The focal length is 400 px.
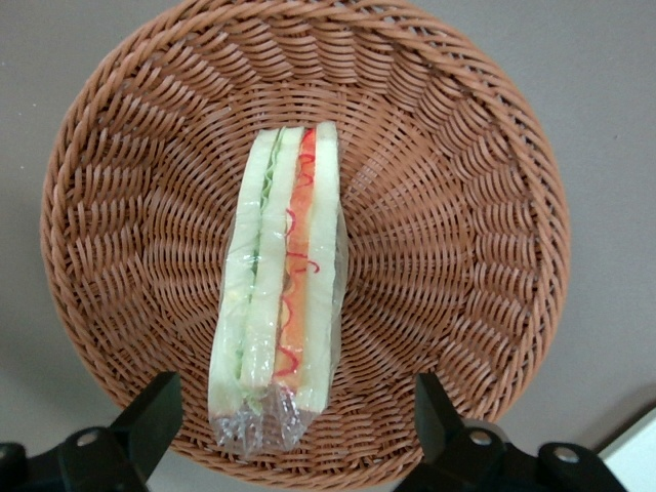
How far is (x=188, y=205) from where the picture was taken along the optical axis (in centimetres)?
25.6

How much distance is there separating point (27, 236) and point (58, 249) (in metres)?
0.088

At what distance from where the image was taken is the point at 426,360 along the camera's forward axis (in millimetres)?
270

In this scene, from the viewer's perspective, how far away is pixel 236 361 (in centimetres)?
15.8

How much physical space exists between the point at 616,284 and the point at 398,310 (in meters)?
0.147

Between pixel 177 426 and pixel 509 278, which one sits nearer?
pixel 177 426

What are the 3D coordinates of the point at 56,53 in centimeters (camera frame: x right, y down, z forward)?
(-17.3, -12.5, 25.1)

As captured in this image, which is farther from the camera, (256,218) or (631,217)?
(631,217)

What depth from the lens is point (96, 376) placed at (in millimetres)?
248

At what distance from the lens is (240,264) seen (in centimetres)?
17.8

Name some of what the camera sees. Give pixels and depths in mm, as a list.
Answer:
- sandwich (280, 288): 171 mm
- basket (460, 205): 244 mm

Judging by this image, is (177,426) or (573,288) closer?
(177,426)

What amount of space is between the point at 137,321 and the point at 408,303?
0.182m

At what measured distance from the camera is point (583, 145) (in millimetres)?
242

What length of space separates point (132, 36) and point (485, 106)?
175mm

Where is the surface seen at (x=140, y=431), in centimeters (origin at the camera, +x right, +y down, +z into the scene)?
(-5.6, 5.3, 11.6)

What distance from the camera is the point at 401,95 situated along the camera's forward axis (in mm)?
221

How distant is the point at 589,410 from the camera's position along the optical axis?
11.39 inches
